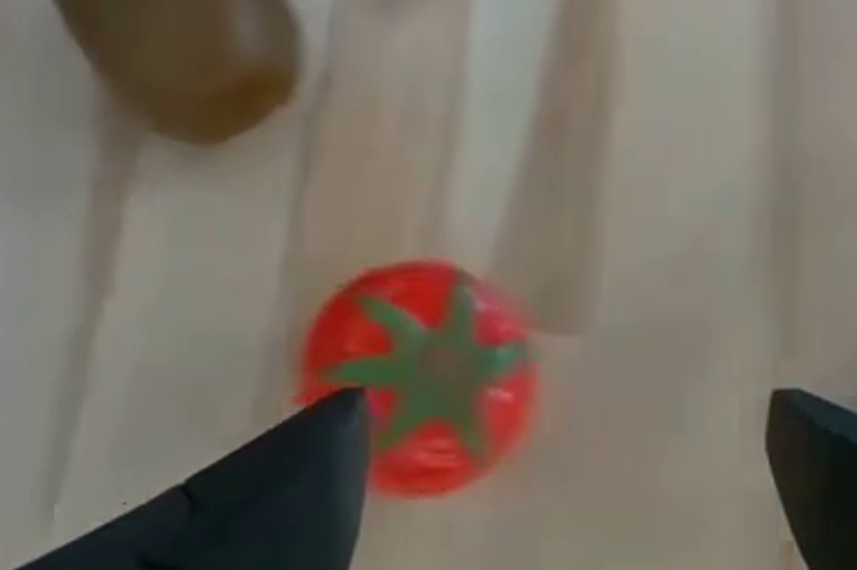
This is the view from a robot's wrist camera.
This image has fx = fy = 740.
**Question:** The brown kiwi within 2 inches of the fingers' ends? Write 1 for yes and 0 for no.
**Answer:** 0

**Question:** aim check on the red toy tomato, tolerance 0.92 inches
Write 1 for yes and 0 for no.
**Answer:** 0

